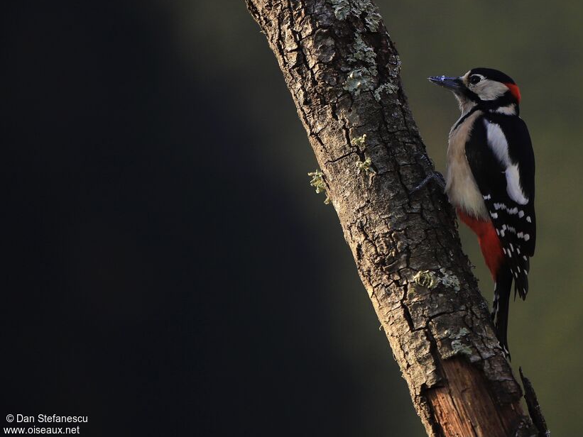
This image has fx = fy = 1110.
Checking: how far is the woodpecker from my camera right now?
Depth: 778 mm.
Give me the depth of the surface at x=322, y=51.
About 655 mm.
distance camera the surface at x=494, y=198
I'd estimate 775 mm.
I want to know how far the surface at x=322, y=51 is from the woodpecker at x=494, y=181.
It's about 189 mm.
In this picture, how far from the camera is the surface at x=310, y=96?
Close to 656 mm.
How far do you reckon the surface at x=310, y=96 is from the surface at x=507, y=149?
I'd say 194 mm.
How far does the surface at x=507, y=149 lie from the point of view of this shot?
Its depth is about 792 mm.
